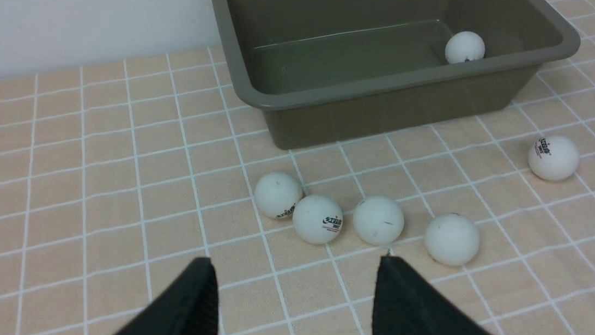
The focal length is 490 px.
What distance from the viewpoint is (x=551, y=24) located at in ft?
1.475

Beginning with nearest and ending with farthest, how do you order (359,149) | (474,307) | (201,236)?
(474,307), (201,236), (359,149)

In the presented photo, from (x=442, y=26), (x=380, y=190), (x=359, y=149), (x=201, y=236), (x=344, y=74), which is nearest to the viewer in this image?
(x=201, y=236)

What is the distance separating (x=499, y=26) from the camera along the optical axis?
51.4 centimetres

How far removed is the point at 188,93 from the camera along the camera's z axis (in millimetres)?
524

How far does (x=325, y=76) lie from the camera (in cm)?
53.8

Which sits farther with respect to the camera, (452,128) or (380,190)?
(452,128)

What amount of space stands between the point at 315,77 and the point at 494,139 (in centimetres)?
19.3

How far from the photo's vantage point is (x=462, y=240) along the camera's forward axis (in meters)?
0.365

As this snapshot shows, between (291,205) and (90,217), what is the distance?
0.175 metres

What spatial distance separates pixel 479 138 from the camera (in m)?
0.480

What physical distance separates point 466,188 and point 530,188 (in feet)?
0.181

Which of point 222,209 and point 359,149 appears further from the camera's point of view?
point 359,149

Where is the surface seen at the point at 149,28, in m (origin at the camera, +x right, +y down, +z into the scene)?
(-0.167, -0.157, 0.553)

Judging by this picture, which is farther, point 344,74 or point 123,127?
point 344,74

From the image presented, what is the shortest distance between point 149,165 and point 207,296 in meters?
0.377

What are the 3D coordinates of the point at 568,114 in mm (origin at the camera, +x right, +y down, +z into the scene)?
(271, -53, 501)

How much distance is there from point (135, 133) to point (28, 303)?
0.606 feet

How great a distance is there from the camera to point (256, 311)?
364 millimetres

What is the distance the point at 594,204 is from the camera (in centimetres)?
42.8

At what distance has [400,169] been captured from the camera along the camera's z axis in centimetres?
45.4

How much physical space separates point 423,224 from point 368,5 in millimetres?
285

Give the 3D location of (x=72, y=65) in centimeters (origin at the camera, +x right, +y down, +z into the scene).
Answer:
(-25.9, -11.7, 56.3)
